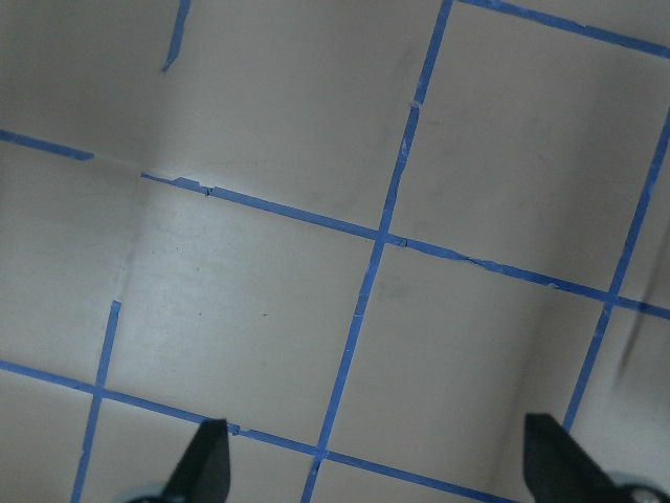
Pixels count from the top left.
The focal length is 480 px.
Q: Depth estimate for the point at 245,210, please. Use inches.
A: 19.1 in.
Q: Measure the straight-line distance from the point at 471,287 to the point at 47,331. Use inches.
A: 17.5 in.
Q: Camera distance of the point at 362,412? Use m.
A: 0.505 m.
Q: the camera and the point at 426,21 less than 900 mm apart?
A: Yes.
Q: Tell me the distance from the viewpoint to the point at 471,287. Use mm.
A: 485 mm.
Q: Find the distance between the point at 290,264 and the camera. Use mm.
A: 490 mm.
